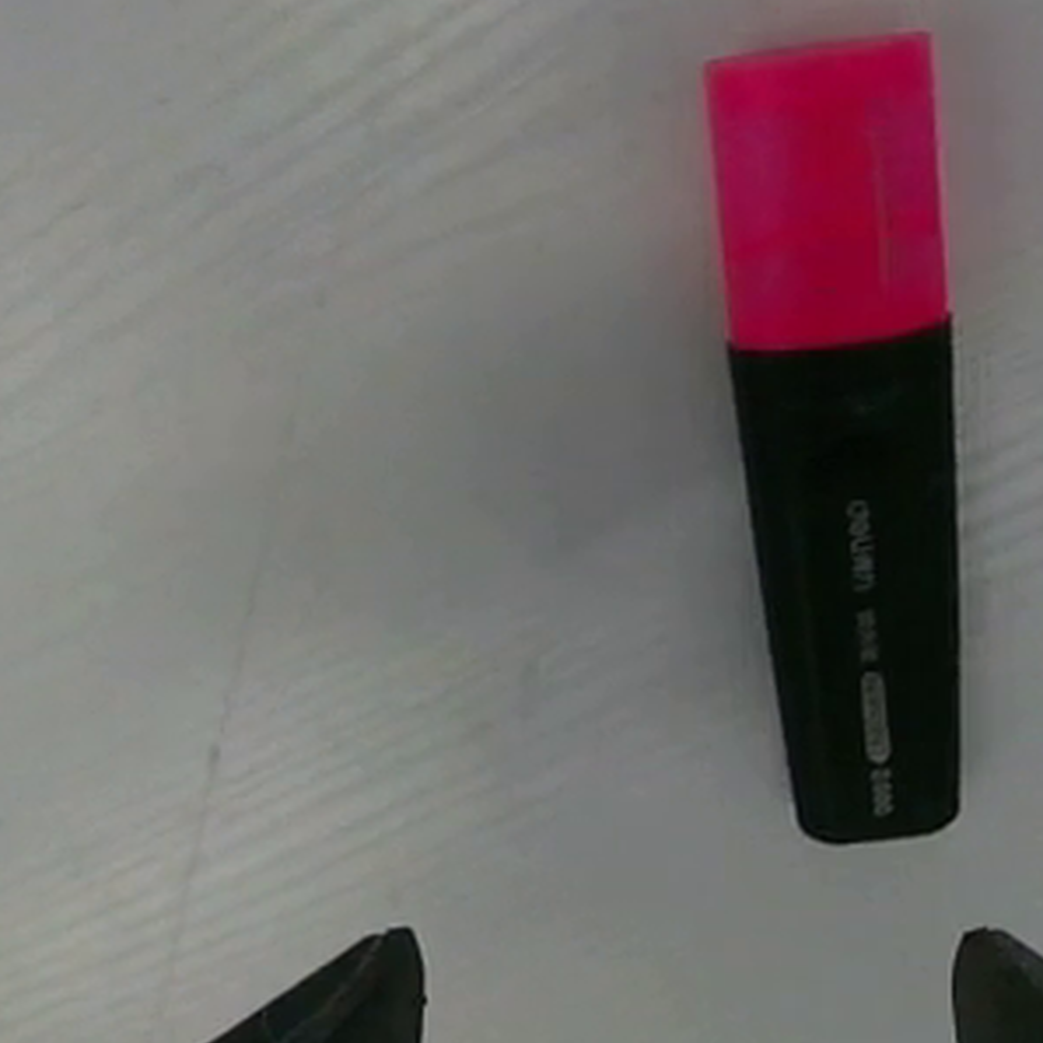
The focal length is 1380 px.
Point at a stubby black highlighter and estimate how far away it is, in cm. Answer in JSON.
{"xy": [827, 159], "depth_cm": 15.6}
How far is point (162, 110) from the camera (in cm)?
16.6
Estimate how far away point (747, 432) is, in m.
0.174
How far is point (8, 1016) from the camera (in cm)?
22.2
